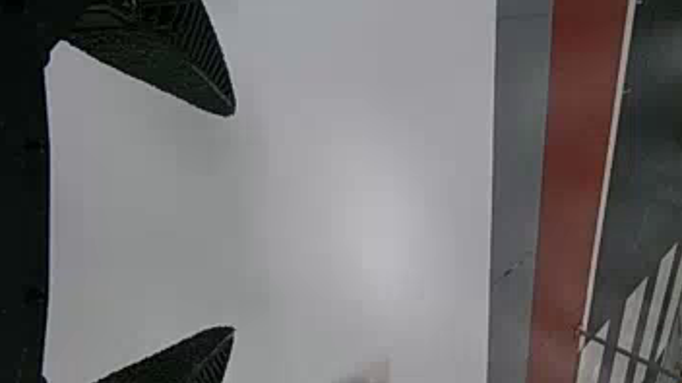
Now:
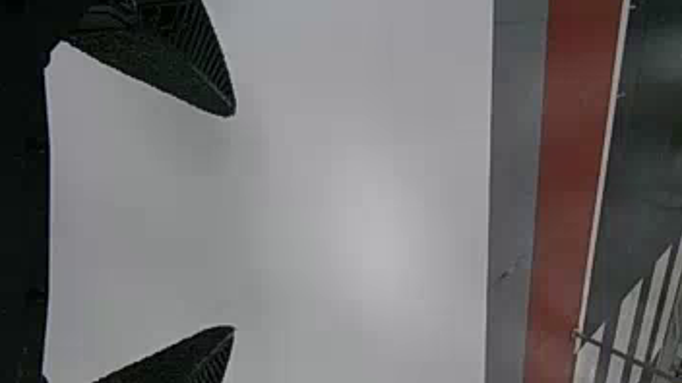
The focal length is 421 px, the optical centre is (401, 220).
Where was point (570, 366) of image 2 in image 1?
[574, 364]
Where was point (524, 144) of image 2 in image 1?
[528, 141]
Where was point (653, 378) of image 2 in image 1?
[658, 376]
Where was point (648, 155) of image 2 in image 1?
[653, 153]
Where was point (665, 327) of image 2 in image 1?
[670, 326]
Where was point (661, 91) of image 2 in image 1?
[667, 89]
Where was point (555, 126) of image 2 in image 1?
[559, 124]
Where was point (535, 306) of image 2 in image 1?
[539, 305]
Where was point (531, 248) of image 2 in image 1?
[535, 247]
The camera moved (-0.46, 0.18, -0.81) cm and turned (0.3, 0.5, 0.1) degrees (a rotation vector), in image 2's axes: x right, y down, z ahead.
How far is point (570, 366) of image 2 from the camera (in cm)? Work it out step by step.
In image 1: (574, 364)
Lens distortion: small
With the camera's turn undone = (574, 364) rotated by (-0.3, -0.5, -0.1) degrees = (570, 366)
Shift in x = 570 - 570 = 0 px, too small to triangulate
Depth by eye: about 358.1 cm
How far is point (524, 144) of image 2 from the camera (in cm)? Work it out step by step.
In image 1: (528, 141)
Lens distortion: small
With the camera's turn undone = (528, 141) rotated by (-0.3, -0.5, -0.1) degrees = (524, 143)
Shift in y = 143 - 144 = -1 px, too small to triangulate
Depth by eye: about 205.1 cm
